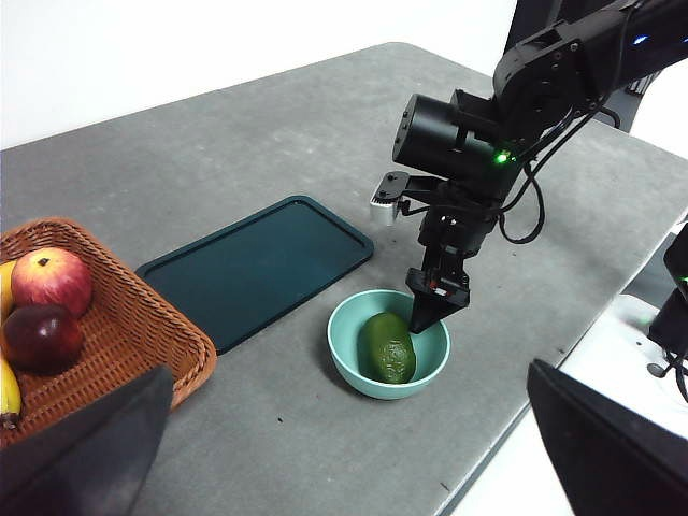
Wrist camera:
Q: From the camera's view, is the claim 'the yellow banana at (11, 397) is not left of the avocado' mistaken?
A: Yes.
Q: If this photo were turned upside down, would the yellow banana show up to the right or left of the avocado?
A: Right.
